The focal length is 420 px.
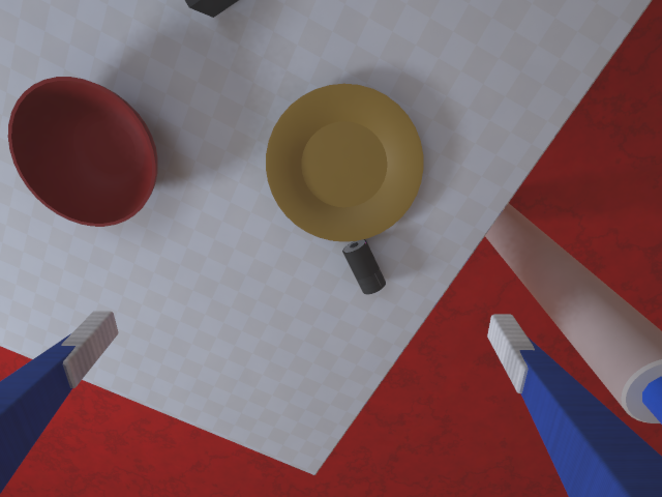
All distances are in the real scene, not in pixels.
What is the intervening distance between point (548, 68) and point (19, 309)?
1.964 feet

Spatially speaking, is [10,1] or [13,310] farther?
[13,310]

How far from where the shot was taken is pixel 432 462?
1.44 metres

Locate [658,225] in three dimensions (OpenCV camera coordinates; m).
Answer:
(0.845, -0.060, 1.076)

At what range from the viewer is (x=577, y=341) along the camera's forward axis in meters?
0.55

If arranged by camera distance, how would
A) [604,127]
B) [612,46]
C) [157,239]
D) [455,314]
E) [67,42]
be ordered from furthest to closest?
[455,314] > [604,127] > [157,239] > [67,42] > [612,46]

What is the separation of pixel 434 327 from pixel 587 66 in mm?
965

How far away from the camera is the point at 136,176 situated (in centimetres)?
40.4

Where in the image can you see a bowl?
(83, 151)

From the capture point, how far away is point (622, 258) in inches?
43.93

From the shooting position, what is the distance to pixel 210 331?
47.5cm

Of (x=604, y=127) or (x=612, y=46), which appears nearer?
(x=612, y=46)

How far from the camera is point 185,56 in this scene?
0.37 metres

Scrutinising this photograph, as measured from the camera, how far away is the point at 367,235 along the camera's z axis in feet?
1.33

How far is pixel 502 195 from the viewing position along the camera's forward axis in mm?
397

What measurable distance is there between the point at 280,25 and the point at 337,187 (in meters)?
0.15

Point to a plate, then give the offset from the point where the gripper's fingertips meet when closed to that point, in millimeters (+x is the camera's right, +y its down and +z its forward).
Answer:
(344, 163), offset (21, -101, 271)

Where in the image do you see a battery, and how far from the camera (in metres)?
(364, 266), 0.405 metres

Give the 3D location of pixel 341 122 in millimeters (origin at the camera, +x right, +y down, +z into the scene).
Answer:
(10, -113, 376)
